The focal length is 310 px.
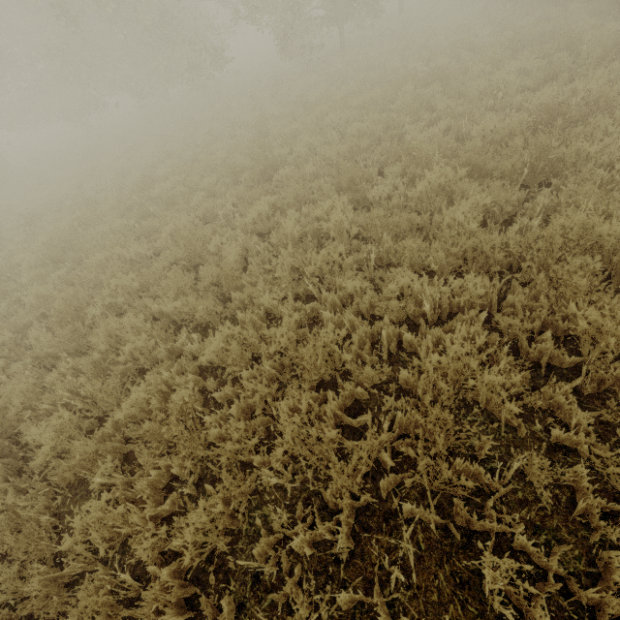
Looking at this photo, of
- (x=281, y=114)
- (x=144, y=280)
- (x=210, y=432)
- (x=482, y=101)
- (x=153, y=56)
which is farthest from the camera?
(x=153, y=56)

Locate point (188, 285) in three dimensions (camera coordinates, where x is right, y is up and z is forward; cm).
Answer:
(-210, 43, 536)

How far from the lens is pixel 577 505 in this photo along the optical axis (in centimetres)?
236

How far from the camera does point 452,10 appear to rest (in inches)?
625

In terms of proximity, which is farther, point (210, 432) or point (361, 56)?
point (361, 56)

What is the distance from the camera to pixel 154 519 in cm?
307

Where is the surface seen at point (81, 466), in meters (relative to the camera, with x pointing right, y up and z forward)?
(-2.51, -1.72, 3.40)

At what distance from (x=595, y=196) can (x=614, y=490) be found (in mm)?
3708

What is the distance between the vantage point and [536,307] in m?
3.39

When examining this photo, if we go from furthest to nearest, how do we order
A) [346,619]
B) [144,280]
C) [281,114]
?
1. [281,114]
2. [144,280]
3. [346,619]

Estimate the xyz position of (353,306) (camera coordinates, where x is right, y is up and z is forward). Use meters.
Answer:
(0.56, 0.04, 3.99)

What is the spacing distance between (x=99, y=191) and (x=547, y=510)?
596 inches

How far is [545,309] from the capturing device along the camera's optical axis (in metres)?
3.17

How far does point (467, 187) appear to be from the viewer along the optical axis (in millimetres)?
4887

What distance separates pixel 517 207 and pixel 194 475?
5800mm

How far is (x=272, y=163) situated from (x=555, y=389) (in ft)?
24.1

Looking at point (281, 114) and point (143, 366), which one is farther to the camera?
point (281, 114)

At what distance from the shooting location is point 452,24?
48.8 feet

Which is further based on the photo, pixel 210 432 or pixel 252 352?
pixel 252 352

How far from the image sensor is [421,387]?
9.98 ft

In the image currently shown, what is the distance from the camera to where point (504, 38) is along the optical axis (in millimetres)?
10172

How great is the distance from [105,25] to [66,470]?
26602 millimetres

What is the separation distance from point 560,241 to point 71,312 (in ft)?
24.4
